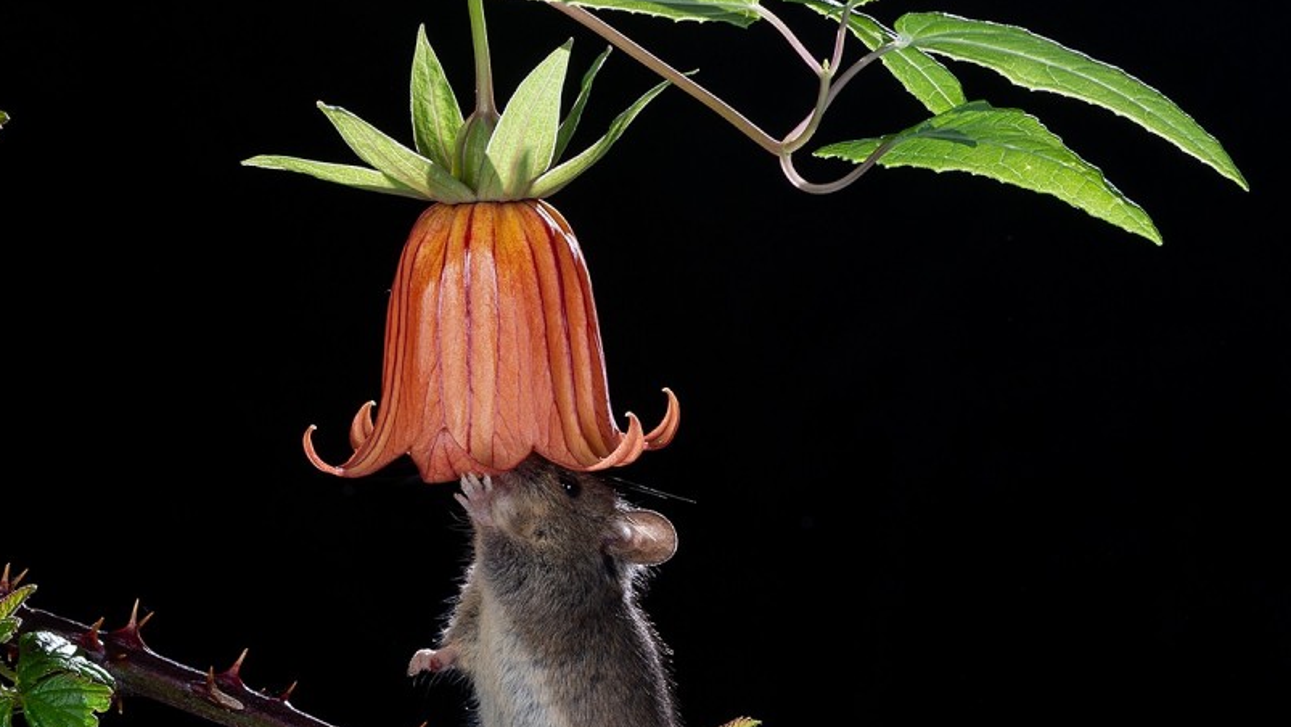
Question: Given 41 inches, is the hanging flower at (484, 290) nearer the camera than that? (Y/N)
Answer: Y

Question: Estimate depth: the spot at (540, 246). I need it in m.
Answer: about 0.442 metres

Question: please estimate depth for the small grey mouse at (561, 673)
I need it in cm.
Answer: about 52.7 centimetres

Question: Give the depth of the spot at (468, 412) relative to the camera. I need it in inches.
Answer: about 17.4 inches

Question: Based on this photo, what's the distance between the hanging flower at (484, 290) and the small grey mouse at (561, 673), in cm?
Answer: about 11.2 centimetres

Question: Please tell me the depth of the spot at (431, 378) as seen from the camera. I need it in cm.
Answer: about 44.3 centimetres

